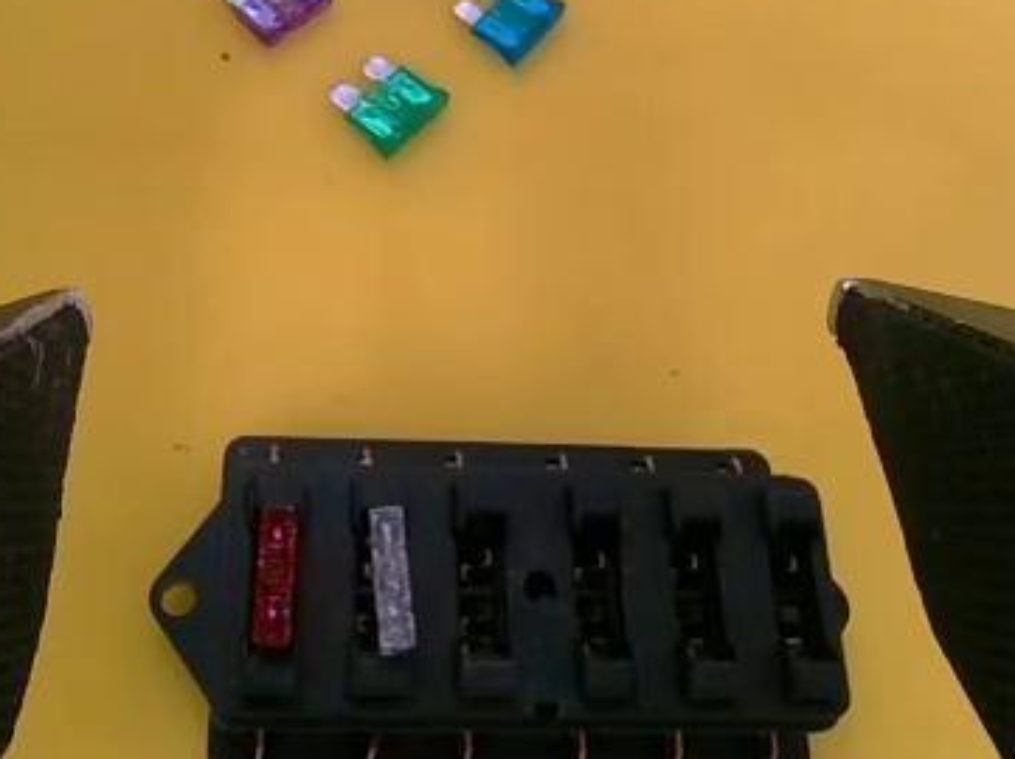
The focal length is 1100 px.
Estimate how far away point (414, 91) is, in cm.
21.4
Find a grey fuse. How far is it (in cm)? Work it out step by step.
Pixel: (389, 577)
Edges: (384, 506), (398, 654)
Size in the image = √((398 - 384)² + (654 - 506)²) = 149 px
Actual size ≈ 1.9 cm
Depth = focal length · actual size / size in the image = 1100 · 1.9 / 149 = 14.0 cm
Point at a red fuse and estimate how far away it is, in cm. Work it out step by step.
Pixel: (276, 577)
Edges: (271, 651), (278, 508)
Size in the image = √((278 - 271)² + (651 - 508)²) = 143 px
Actual size ≈ 1.8 cm
Depth = focal length · actual size / size in the image = 1100 · 1.8 / 143 = 13.8 cm
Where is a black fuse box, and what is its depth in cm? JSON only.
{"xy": [510, 605], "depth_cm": 15.2}
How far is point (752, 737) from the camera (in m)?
0.160
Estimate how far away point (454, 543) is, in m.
0.155
